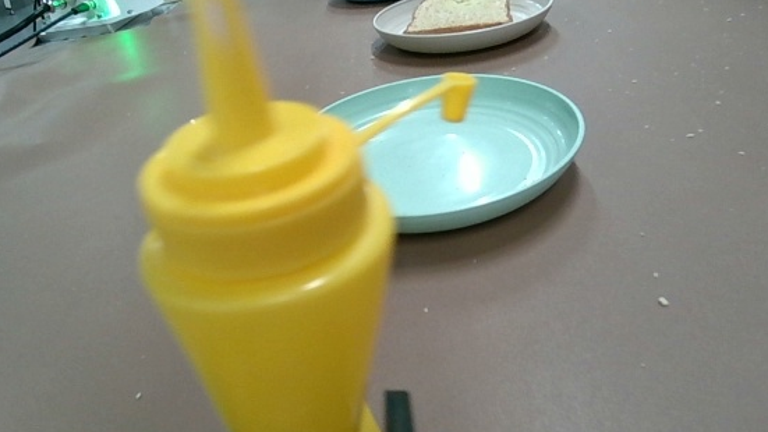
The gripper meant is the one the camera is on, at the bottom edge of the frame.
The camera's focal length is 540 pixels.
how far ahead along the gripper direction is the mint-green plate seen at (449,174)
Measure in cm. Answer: approximately 19.8 centimeters
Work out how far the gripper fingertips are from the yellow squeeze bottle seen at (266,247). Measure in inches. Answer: approximately 4.3 inches
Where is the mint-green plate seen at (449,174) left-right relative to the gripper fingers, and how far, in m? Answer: right by 0.060 meters
